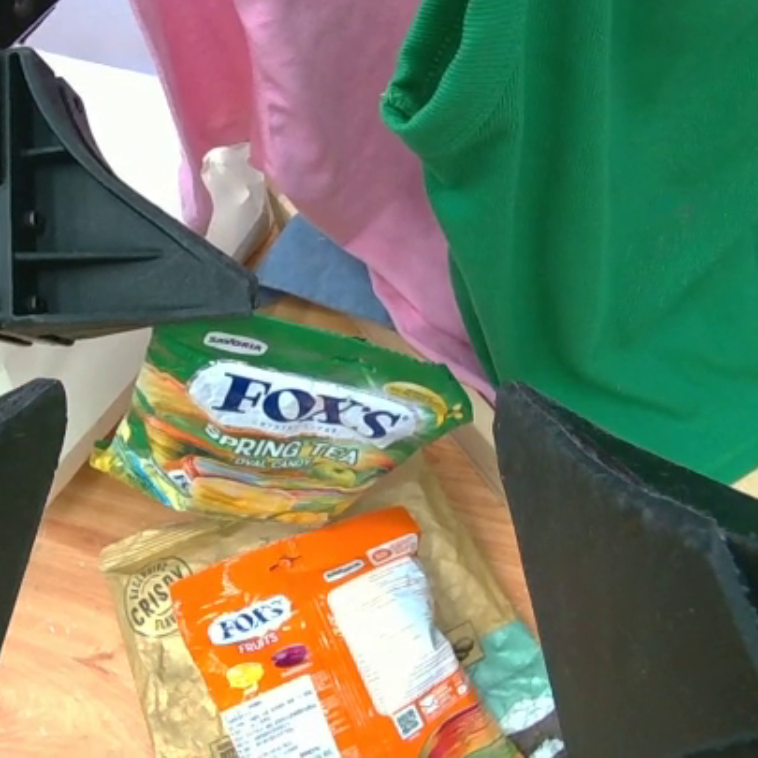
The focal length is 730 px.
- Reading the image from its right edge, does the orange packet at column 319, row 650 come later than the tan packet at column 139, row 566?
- No
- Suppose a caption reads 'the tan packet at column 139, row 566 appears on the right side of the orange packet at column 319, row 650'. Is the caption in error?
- Yes
